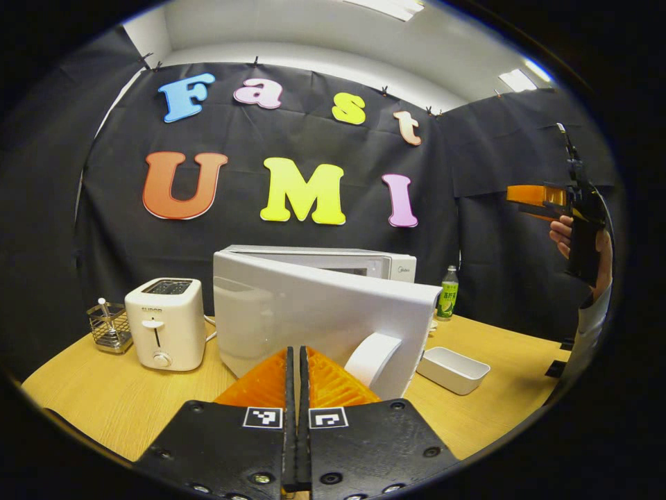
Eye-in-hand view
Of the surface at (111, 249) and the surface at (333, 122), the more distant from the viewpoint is the surface at (333, 122).
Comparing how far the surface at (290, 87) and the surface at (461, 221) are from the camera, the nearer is the surface at (290, 87).
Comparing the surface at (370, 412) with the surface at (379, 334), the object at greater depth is the surface at (379, 334).
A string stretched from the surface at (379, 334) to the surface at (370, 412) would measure 7cm.
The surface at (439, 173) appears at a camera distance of 103cm.
